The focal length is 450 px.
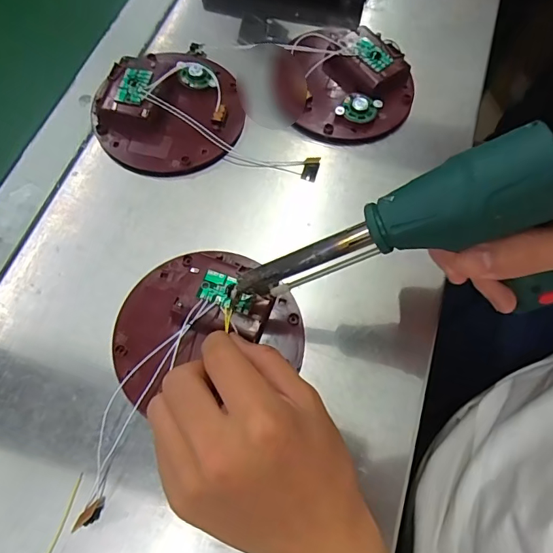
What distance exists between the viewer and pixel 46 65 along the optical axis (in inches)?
28.31

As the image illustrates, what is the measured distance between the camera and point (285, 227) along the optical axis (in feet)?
1.126

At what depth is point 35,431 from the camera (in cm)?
27.4

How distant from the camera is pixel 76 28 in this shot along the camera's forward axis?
0.692 meters

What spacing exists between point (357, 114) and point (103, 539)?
0.347 meters

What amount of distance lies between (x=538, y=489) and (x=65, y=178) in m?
0.385

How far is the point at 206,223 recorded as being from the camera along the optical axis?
1.110 ft

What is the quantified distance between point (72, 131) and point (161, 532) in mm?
305

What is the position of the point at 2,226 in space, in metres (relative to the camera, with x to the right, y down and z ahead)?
(-0.198, -0.036, 0.327)

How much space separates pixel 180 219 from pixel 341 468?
20.6 cm

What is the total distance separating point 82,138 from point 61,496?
0.264m

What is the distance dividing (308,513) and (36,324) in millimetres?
212

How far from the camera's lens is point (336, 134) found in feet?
1.226

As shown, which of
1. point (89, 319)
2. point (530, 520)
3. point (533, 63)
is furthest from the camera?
point (533, 63)

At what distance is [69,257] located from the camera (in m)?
0.321

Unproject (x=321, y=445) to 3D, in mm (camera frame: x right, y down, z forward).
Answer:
(22, 83, 221)

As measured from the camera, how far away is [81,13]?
2.223ft

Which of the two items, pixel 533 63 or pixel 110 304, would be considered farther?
pixel 533 63

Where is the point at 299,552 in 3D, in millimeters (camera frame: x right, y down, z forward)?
(11, 131, 215)

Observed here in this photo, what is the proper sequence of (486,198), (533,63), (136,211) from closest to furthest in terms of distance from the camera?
(486,198) < (136,211) < (533,63)

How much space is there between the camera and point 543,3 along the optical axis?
3.578ft

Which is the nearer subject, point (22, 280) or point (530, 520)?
point (530, 520)

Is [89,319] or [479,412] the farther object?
[479,412]
